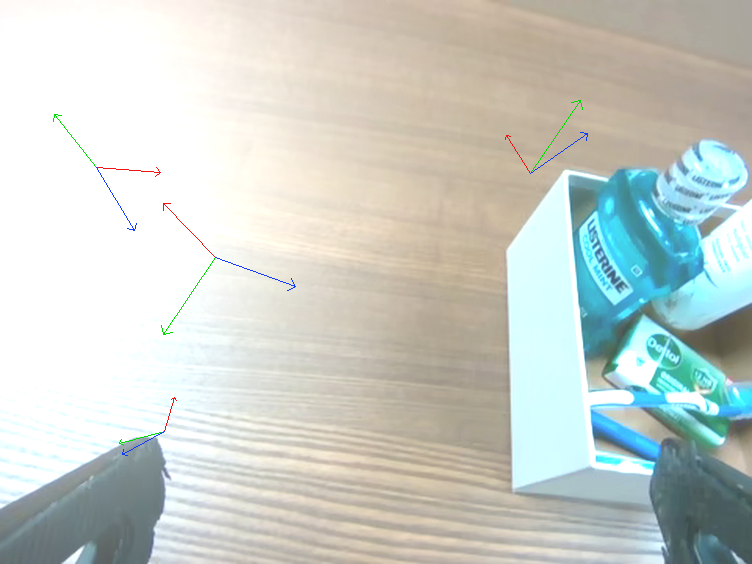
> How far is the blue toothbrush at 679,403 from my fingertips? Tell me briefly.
About 12.2 in from the blue toothbrush at 679,403.
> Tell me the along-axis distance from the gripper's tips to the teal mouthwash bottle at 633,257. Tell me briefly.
Approximately 7.7 in.
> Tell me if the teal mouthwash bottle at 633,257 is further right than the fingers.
Yes
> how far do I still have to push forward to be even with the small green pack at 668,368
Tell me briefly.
8.9 in ahead.
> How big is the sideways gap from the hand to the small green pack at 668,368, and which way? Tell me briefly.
7.2 in to the right or so.
